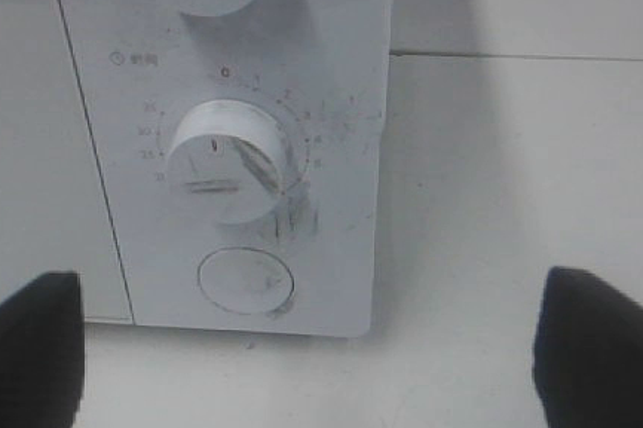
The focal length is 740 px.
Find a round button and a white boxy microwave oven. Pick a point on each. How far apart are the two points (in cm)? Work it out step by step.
Round button: at (245, 281), depth ~ 27.3 cm
White boxy microwave oven: at (113, 9), depth ~ 21.1 cm
Gap across the image ~ 9.5 cm
Depth gap = 27.3 - 21.1 = 6.2 cm
Straight-line distance = sqrt(gap across the image**2 + depth gap**2) = sqrt(9.5**2 + 6.2**2) = 11.3 cm
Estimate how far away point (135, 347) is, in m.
0.31
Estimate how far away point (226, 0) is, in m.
0.19
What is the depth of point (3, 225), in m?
0.27
